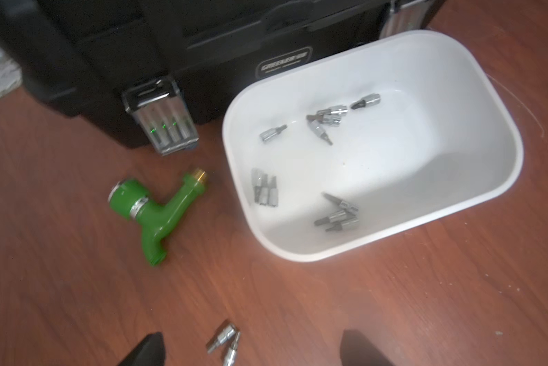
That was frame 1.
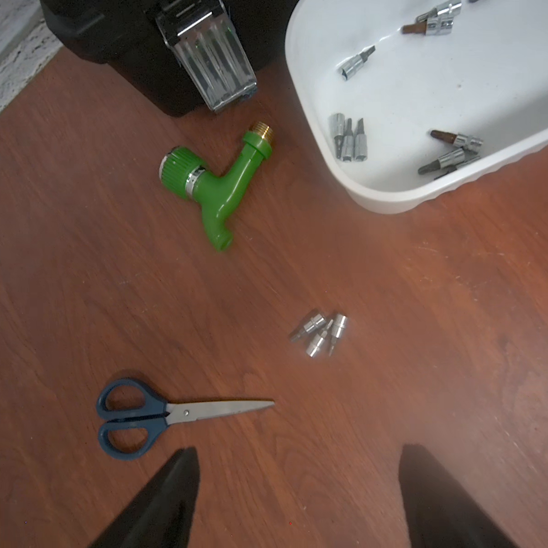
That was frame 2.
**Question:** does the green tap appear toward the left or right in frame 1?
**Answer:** Left.

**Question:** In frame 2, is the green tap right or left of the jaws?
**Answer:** Left.

